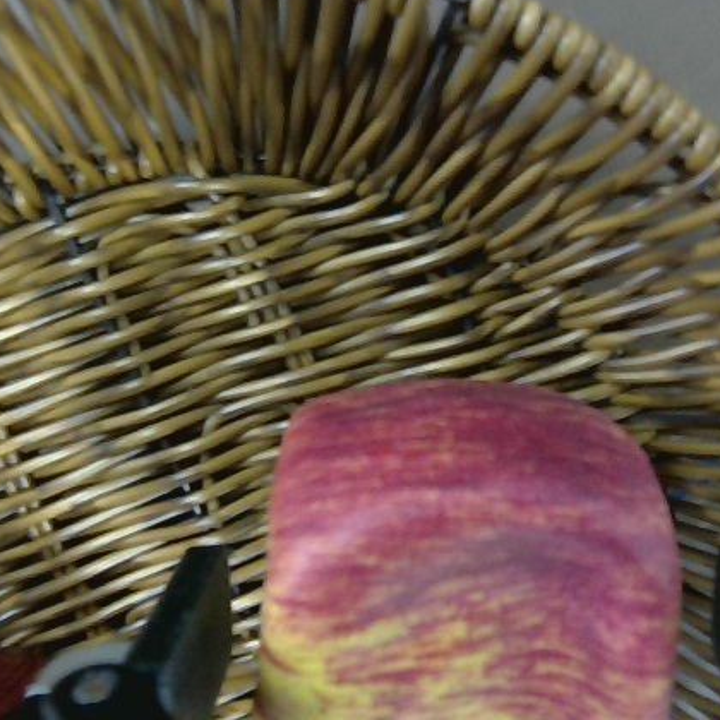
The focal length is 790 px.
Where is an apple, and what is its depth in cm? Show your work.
Position in the image: (474, 547)
Edge pixels: (270, 550), (676, 550)
Size in the image = 676 - 270 = 406 px
Physical size: about 5.7 cm
Distance = focal length * physical size / size in the image = 790 * 5.7 / 406 = 11.1 cm
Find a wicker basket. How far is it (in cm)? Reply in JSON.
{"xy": [180, 180], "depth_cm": 15.1}
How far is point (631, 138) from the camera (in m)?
0.13
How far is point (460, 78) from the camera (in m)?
0.14
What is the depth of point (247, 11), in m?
0.13
